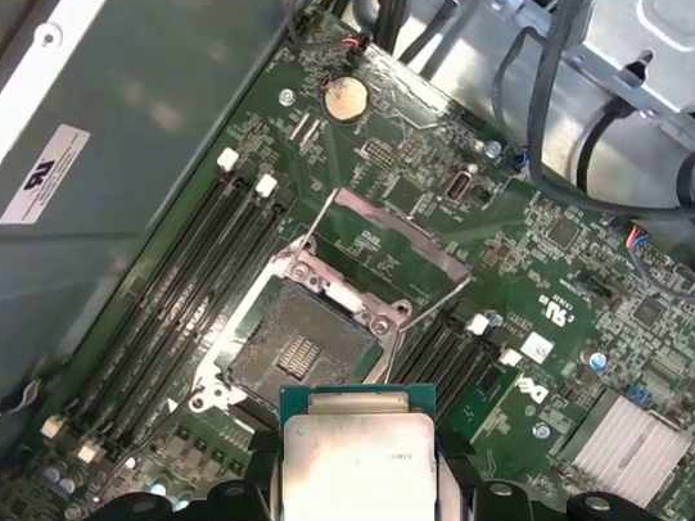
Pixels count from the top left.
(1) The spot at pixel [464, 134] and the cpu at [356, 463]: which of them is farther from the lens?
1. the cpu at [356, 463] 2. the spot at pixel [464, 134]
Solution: 2
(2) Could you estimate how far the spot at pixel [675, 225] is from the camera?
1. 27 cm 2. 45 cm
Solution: 1
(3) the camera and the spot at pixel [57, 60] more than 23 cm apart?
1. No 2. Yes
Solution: 1
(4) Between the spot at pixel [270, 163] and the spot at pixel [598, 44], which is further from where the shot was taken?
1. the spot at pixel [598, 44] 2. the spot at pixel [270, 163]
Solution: 2
